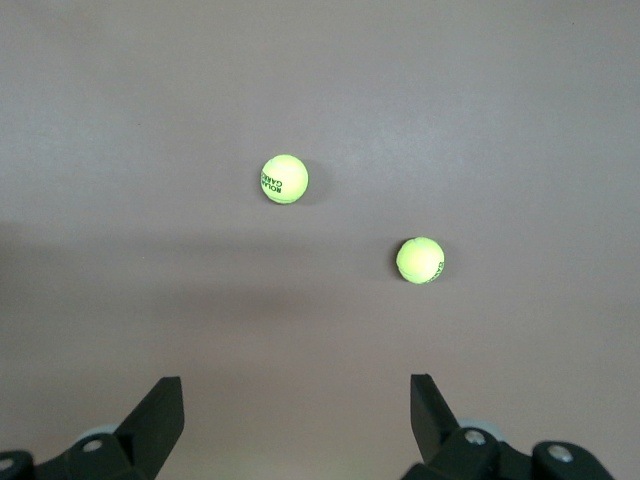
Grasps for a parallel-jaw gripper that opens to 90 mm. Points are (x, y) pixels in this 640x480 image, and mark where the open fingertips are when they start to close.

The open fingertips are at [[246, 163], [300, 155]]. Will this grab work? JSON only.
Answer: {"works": false, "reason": "slips"}

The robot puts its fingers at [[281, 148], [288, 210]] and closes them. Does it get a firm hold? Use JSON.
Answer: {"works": true}

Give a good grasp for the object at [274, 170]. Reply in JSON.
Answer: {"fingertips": [[278, 209], [291, 149]]}

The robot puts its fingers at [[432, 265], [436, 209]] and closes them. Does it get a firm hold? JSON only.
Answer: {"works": false, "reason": "finger_hits_object"}

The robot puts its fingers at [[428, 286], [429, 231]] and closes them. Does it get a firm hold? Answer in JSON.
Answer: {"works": true}

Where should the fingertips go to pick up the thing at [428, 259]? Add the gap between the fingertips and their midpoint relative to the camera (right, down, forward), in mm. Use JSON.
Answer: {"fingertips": [[400, 282], [437, 236]], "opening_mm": 87, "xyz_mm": [142, 27, 571]}

